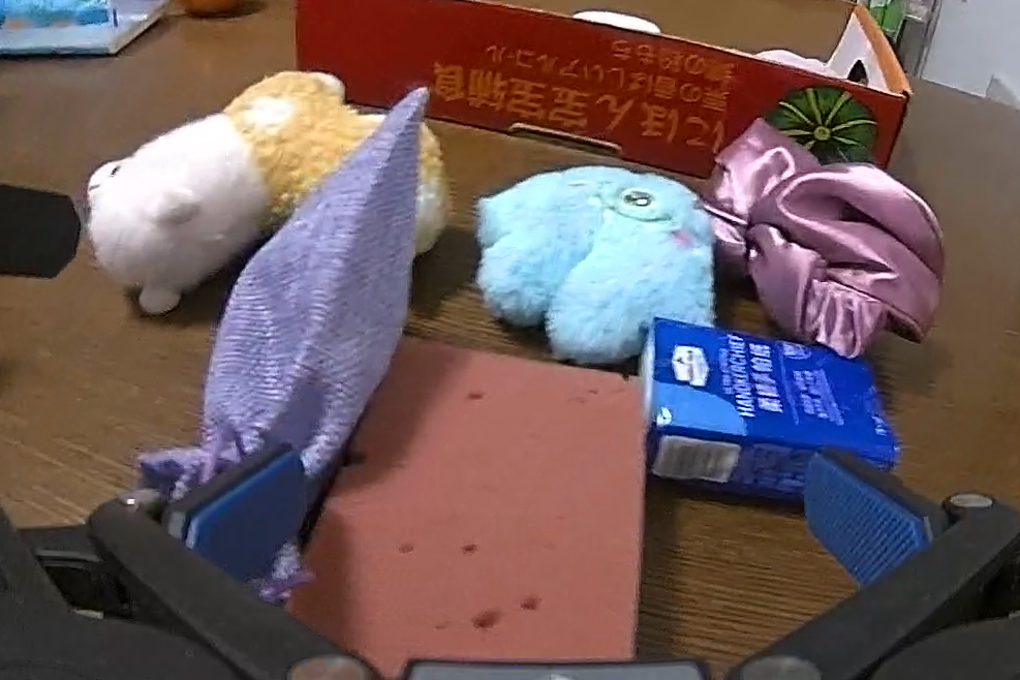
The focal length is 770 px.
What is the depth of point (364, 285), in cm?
17.7
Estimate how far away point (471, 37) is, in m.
0.378
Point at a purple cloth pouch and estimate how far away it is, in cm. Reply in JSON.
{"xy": [317, 289], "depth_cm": 16.9}
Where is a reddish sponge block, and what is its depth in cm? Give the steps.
Pixel: (483, 505)
Edge pixels: (325, 500), (643, 528)
Apparent span = √((643 - 325)² + (528 - 500)²) = 319 px
True span ≈ 7.1 cm
Distance from the camera = focal length × true span / apparent span = 770 × 7.1 / 319 = 17.1 cm
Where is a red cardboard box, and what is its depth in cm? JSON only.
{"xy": [609, 83], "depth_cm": 37.3}
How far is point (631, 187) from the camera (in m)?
0.287
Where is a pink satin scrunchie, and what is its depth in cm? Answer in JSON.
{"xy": [835, 248], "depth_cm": 25.3}
